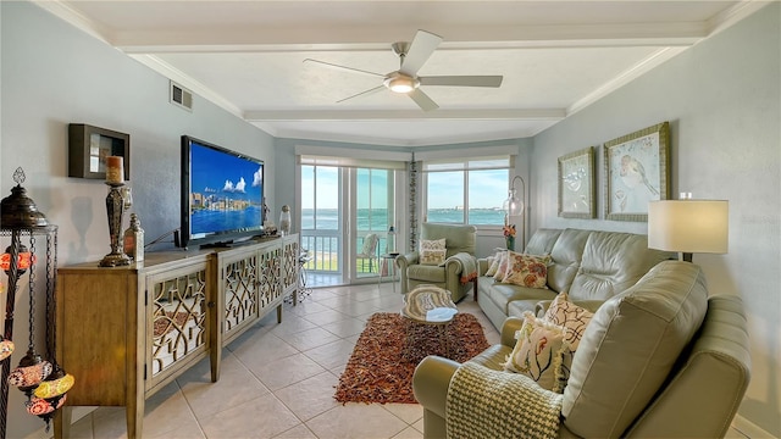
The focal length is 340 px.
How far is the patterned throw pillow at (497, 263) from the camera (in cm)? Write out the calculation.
Endpoints: (501, 250), (490, 276)
Actual size ~ 33.8 cm
Apparent size = sqrt((501 - 490)**2 + (276 - 250)**2) = 28 px
Depth = focal length * actual size / apparent size = 340 * 33.8 / 28 = 410.4 cm
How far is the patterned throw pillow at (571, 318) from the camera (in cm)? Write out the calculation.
Endpoints: (546, 310), (582, 335)
Actual size ~ 21.4 cm
Apparent size = sqrt((582 - 546)**2 + (335 - 310)**2) = 44 px
Depth = focal length * actual size / apparent size = 340 * 21.4 / 44 = 165.4 cm
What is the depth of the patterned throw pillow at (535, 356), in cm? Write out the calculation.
Endpoints: (561, 326), (537, 383)
Actual size ~ 27.1 cm
Apparent size = sqrt((561 - 537)**2 + (383 - 326)**2) = 62 px
Depth = focal length * actual size / apparent size = 340 * 27.1 / 62 = 148.6 cm
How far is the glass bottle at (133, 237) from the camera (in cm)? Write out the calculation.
Endpoints: (134, 213), (134, 262)
Actual size ~ 28.6 cm
Apparent size = 262 - 213 = 49 px
Depth = focal length * actual size / apparent size = 340 * 28.6 / 49 = 198.4 cm
